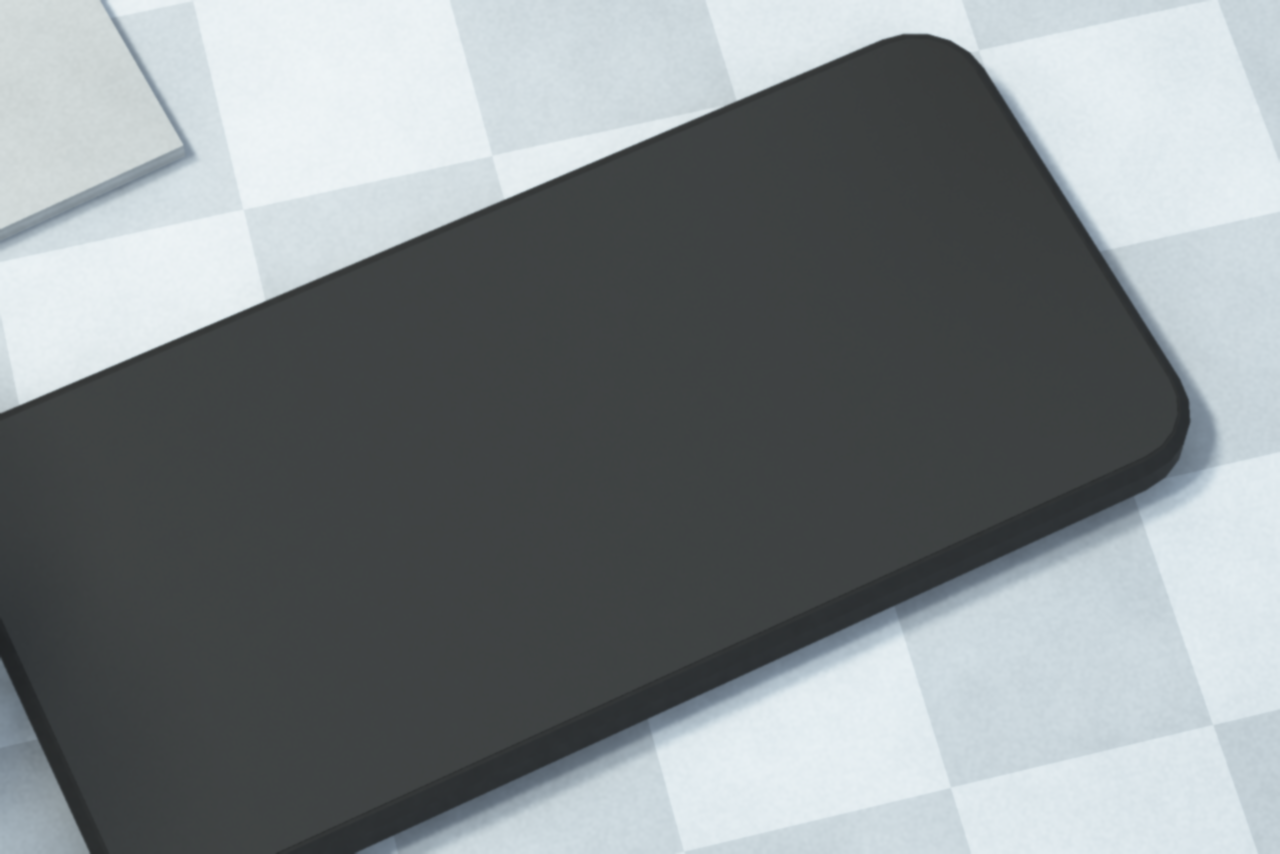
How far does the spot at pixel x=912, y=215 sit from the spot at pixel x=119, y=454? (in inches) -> 4.5 inches.
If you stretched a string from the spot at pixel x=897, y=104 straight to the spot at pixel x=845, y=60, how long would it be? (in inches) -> 0.4 inches.
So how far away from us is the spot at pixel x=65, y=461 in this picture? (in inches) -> 20.1 inches.
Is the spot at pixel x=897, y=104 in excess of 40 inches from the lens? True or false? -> False.
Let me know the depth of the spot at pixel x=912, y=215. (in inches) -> 20.8 inches.
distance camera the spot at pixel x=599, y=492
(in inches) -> 20.0 inches.
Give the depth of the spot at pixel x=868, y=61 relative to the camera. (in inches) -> 21.2 inches.
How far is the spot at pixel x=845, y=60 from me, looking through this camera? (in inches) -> 21.3 inches.
